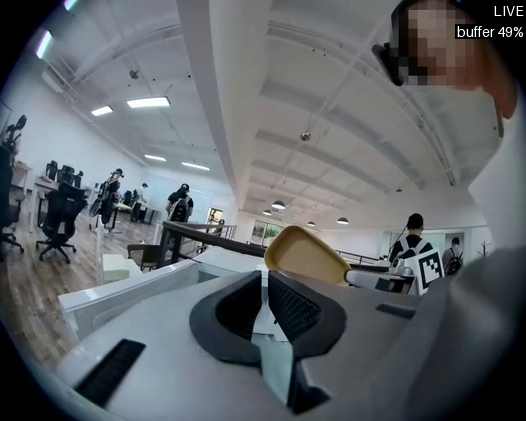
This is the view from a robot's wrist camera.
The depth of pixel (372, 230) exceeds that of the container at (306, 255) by 4.3m.
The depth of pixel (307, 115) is 2.3m.
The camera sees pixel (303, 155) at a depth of 3.7m.
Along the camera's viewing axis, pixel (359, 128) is 2.0m out.
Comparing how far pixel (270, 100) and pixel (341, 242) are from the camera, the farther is pixel (341, 242).
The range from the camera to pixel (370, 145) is 2.2m.
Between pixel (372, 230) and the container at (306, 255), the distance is 6.5m.
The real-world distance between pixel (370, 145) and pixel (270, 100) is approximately 2.4m.
